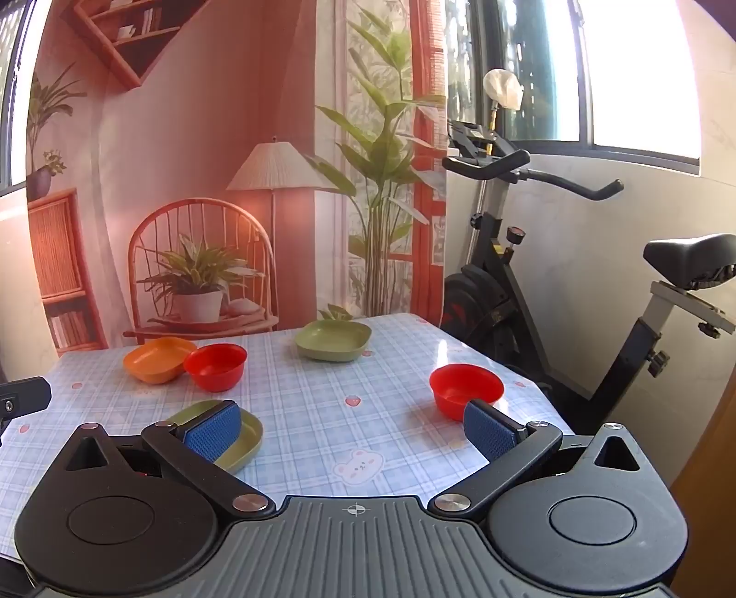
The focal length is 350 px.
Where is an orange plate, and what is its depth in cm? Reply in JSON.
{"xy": [157, 362], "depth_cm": 63.4}
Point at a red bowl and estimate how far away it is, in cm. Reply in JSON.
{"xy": [456, 385], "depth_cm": 54.0}
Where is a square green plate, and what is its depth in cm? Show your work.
Position in the image: (323, 339)
Edge pixels: (294, 338), (367, 342)
Apparent size = √((367 - 294)² + (342 - 338)²) = 73 px
True size ≈ 15.0 cm
Distance from the camera = focal length · true size / apparent size = 350 · 15.0 / 73 = 71.9 cm
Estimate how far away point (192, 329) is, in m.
0.902
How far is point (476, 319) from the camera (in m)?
1.066
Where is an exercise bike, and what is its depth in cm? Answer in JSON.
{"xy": [486, 314], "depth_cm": 97.5}
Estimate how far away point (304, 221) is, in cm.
88.0
